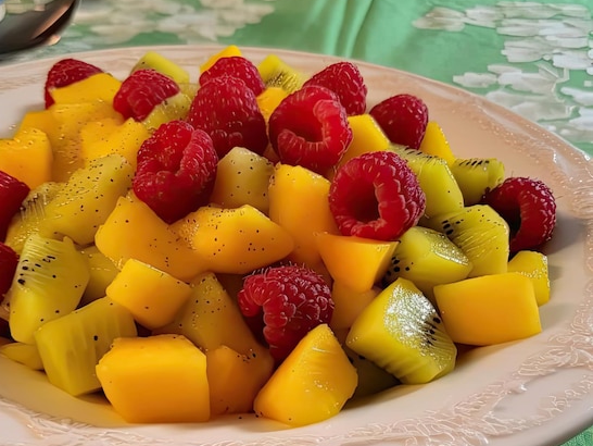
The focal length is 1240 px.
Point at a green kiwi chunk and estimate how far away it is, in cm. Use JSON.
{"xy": [403, 335], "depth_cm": 28.6}
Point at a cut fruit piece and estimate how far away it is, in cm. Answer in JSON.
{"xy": [234, 238], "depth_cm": 30.0}
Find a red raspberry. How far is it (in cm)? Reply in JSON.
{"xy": [175, 170], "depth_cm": 31.2}
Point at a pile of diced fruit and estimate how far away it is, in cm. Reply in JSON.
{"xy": [235, 238], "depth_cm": 30.0}
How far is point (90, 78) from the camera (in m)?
0.38
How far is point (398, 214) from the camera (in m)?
0.30
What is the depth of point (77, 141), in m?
0.36
